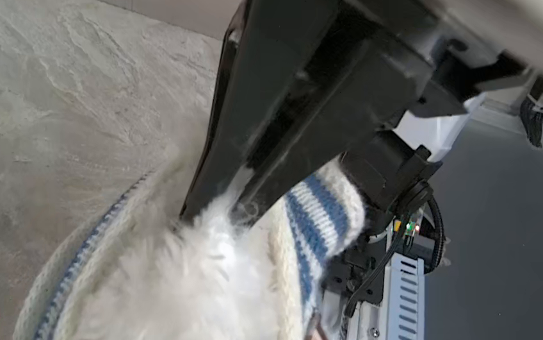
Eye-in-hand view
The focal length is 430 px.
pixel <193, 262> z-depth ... 0.118 m
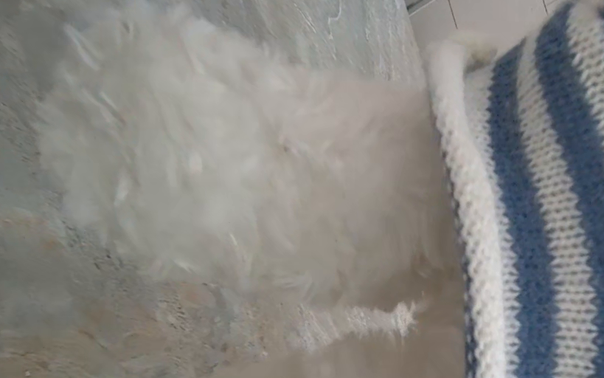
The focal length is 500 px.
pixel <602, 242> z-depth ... 0.086 m
